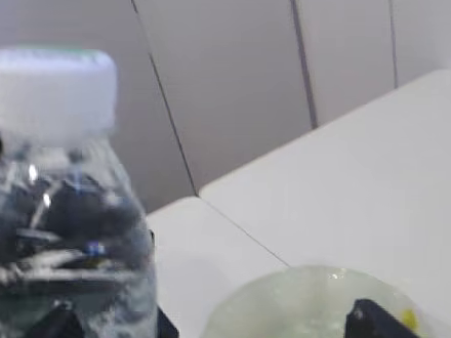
* **fingertips to the white cap seen at [47, 93] (millimetres; positive means right and up and forward):** [-50, +41, +60]
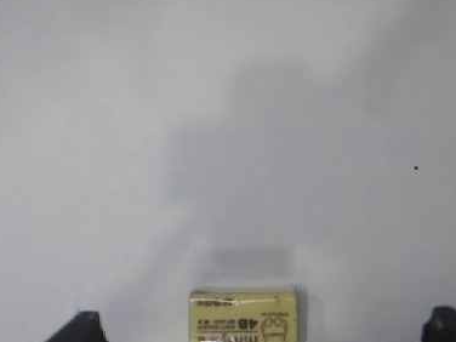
* **fingertips to the pale yellow eraser seen at [238, 328] (millimetres; count right and up and forward as positive):** [-6, -32, +43]
